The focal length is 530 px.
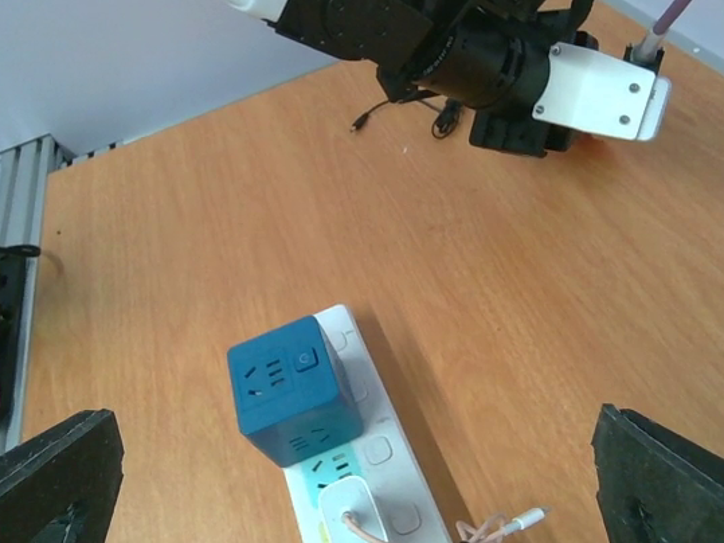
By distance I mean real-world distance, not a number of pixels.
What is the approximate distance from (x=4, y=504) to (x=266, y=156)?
20.84 inches

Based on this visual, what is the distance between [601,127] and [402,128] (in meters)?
0.253

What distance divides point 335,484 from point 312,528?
5.0cm

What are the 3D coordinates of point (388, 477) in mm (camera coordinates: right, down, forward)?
(16, 121, 316)

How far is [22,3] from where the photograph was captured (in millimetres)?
563

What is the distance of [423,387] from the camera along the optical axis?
14.84 inches

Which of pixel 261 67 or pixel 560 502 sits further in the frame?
pixel 261 67

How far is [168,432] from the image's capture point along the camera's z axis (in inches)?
15.53

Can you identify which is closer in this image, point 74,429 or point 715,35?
point 74,429

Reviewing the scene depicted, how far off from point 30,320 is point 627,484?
54.0 cm

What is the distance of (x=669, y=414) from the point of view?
1.096 ft

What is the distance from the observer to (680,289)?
38.2 centimetres

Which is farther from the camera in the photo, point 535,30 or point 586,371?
point 586,371

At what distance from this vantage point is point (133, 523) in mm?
358

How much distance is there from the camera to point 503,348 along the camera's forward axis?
1.254 feet

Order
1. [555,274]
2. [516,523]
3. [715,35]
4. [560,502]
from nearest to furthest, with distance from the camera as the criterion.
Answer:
[516,523] → [560,502] → [555,274] → [715,35]

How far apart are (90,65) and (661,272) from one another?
0.659 meters

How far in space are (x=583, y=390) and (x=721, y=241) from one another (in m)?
0.167

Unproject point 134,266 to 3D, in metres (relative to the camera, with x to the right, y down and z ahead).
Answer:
(-0.220, -0.005, 0.507)

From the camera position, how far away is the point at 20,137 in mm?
674

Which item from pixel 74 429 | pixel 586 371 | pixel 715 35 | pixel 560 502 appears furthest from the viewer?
pixel 715 35

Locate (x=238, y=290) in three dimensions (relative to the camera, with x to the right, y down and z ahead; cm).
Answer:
(-10.8, 1.7, 46.3)

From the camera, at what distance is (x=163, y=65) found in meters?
0.663
